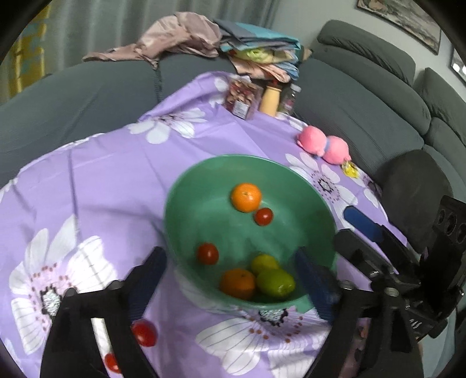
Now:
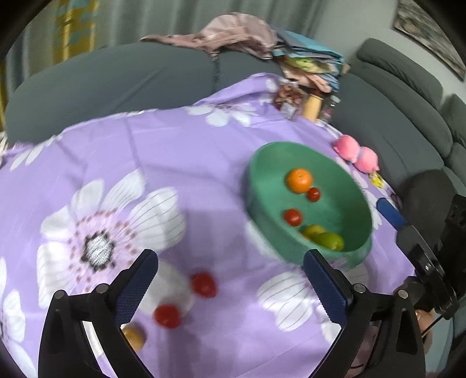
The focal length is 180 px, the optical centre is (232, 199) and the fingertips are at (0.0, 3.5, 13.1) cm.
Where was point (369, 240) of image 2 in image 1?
[334, 261]
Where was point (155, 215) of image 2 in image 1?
[88, 266]
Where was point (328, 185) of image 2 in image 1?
[283, 195]
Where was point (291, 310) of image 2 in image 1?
[235, 357]
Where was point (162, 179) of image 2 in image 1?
[93, 223]
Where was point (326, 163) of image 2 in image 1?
[277, 171]
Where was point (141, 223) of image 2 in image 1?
[78, 276]
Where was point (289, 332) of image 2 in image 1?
[239, 376]
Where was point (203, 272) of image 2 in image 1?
[140, 320]
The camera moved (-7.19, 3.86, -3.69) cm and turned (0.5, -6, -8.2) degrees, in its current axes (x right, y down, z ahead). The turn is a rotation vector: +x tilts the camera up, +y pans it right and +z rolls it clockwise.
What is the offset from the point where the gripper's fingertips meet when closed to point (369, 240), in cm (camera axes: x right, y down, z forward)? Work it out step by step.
Same point in image 1: (334, 261)
Lens distortion: too large to triangulate
Depth ≈ 18.4 cm
Right of the camera ≈ 18.3 cm
Down from the camera ≈ 5.4 cm
Offset = (right, down, depth) − fingertips = (18.3, 5.4, 18.4) − (0.0, 3.5, 13.1) = (18.3, 1.9, 5.3) cm
Between the fingers? no
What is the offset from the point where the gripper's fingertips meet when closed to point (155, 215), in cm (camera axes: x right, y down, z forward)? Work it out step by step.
Same point in image 1: (88, 266)
Lens distortion: too large to triangulate
Depth ≈ 20.6 cm
Right of the camera ≈ -9.4 cm
Down from the camera ≈ 1.9 cm
Offset = (right, down, depth) − fingertips = (-9.4, 1.9, 20.6) − (0.0, 3.5, 13.1) = (-9.4, -1.6, 7.5) cm
Between the fingers? no
